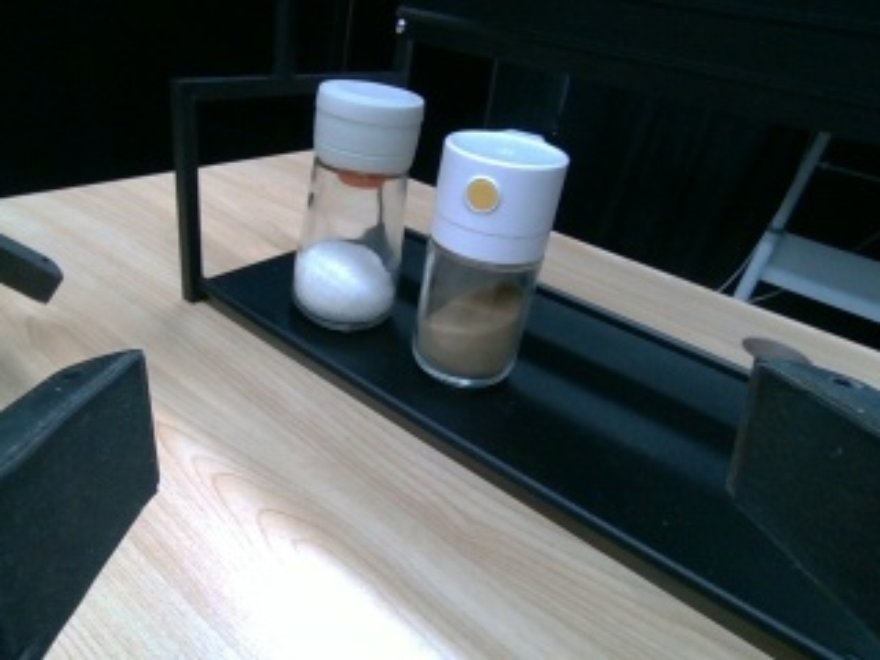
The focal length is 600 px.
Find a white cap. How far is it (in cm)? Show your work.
Pixel: (369, 114)
Opposite edges: (316, 120), (417, 134)
Apparent size = √((417 - 316)² + (134 - 120)²) = 102 px
Actual size ≈ 5.3 cm
Distance from the camera = focal length × actual size / apparent size = 600 × 5.3 / 102 = 31.2 cm
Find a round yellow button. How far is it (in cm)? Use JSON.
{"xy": [482, 196], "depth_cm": 26.9}
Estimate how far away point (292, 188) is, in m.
0.62
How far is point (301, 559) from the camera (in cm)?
23.5
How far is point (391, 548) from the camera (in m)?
0.25
